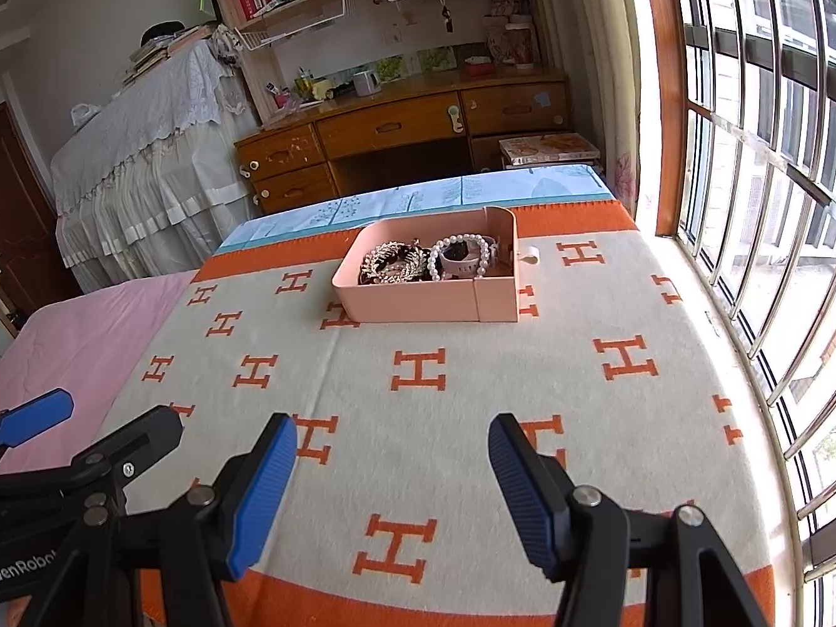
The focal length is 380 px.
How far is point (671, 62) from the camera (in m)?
0.557
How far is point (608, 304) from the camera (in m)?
0.311
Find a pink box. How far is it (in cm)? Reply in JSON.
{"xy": [486, 299], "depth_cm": 32.2}
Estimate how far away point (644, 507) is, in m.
0.180
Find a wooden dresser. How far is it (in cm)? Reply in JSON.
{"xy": [441, 124], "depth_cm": 109.0}
